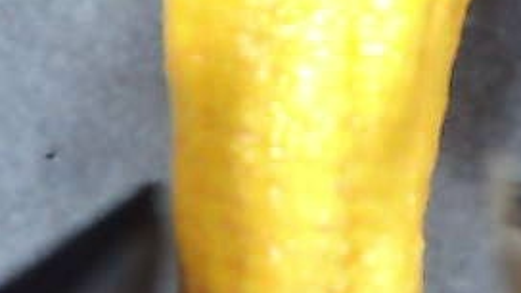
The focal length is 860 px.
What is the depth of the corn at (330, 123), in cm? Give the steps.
Physical span ≈ 3.4 cm
Opposite edges: (173, 129), (443, 120)
Span in pixels = √((443 - 173)² + (129 - 120)²) = 270 px
Depth = focal length × physical span / span in pixels = 860 × 3.4 / 270 = 10.8 cm
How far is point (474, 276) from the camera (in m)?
0.138
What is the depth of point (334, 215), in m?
0.102
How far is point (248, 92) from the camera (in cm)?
10.0
